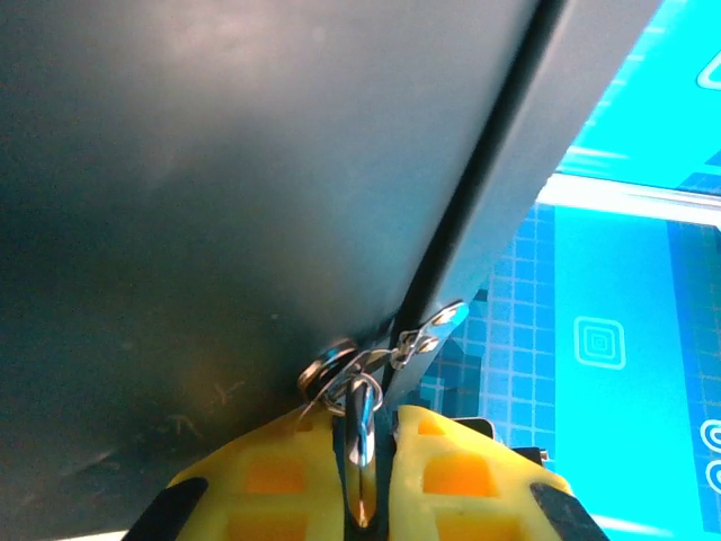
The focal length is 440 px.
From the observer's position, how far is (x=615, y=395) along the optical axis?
638 mm

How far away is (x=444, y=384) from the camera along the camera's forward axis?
64.4cm

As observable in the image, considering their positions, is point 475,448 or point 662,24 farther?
point 662,24

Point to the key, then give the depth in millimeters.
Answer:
(364, 440), 69 millimeters

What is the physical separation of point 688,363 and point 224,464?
79.1 centimetres

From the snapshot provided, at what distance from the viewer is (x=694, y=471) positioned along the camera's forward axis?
600 millimetres

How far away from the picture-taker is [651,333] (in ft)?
2.207

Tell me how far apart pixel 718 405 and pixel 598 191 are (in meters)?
0.365

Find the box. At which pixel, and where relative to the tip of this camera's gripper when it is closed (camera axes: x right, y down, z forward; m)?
(225, 169), offset (-0.013, -0.043, -0.056)

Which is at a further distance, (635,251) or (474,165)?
(635,251)

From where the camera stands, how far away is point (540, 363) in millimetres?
656

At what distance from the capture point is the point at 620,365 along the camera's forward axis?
654 millimetres

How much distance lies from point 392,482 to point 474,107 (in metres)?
0.052

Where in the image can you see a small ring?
[328, 370]

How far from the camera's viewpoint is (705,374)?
2.127 feet

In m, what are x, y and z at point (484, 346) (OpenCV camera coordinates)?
(0.190, 0.117, 0.667)

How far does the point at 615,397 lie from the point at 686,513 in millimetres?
162

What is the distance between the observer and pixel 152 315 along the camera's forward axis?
44 millimetres

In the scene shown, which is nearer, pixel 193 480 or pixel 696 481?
pixel 193 480

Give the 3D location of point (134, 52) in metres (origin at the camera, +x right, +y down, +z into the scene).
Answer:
(-0.014, -0.014, 0.027)
